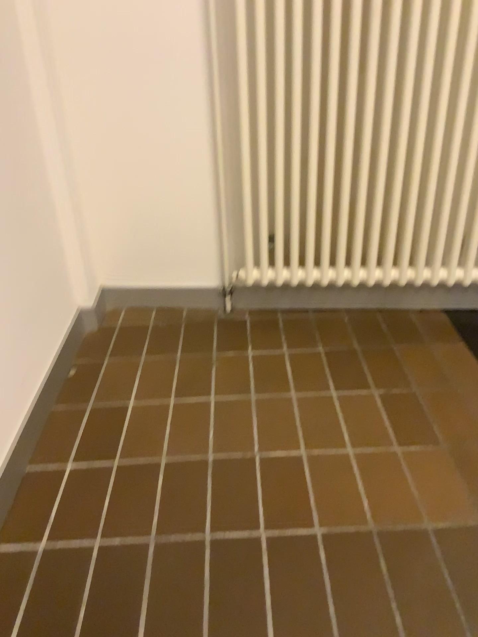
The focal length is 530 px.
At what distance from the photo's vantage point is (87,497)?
109 centimetres

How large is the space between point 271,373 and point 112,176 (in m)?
0.78

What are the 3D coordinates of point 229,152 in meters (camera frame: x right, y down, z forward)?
(-0.03, -0.48, 1.55)

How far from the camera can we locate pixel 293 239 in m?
1.60

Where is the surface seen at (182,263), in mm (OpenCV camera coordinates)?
(-194, -176, 1768)

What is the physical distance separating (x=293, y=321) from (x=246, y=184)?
17.6 inches

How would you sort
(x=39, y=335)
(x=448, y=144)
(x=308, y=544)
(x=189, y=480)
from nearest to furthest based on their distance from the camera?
(x=308, y=544)
(x=189, y=480)
(x=39, y=335)
(x=448, y=144)

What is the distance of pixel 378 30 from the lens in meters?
1.33

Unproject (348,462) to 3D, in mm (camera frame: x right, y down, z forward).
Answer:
(233, 314, 1141)

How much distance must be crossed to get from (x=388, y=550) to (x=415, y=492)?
149 mm

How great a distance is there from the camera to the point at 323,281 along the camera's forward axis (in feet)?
5.36

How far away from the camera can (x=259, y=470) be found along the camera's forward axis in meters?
1.13

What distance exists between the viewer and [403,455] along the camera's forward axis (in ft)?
3.78

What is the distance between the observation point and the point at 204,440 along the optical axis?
4.01 ft

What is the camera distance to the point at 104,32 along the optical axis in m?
1.43

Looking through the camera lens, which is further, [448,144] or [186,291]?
[186,291]

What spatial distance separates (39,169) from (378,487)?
1098mm

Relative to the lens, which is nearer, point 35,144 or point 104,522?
point 104,522

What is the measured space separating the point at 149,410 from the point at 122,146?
0.79 metres

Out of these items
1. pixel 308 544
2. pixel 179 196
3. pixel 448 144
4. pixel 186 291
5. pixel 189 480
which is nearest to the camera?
pixel 308 544

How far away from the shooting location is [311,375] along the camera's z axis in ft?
4.68

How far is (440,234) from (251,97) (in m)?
0.66

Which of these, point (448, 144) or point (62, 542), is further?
point (448, 144)
